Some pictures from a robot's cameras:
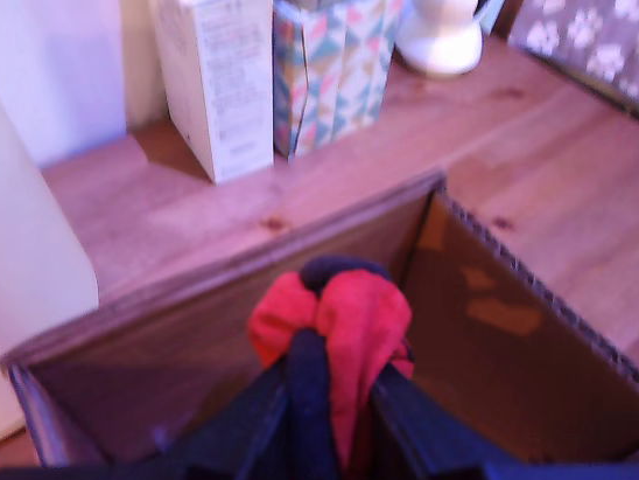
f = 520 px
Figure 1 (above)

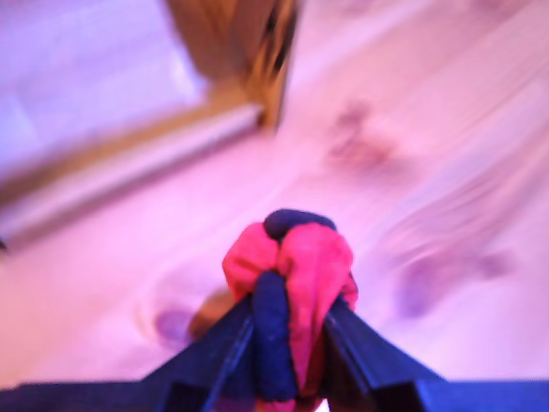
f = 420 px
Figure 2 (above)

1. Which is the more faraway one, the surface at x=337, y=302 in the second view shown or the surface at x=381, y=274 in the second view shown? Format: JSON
{"value": "surface at x=381, y=274 in the second view shown"}
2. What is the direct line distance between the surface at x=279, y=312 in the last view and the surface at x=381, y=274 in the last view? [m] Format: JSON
{"value_m": 0.143}
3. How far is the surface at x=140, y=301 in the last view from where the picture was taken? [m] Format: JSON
{"value_m": 0.206}
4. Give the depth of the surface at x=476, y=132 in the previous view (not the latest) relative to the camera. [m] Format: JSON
{"value_m": 0.472}
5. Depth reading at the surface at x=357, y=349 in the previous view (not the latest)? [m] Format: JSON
{"value_m": 0.096}
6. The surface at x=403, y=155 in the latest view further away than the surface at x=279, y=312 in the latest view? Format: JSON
{"value": true}
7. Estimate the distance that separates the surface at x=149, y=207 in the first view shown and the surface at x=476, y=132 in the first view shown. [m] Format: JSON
{"value_m": 0.287}
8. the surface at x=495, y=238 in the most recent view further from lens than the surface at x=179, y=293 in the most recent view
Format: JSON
{"value": true}
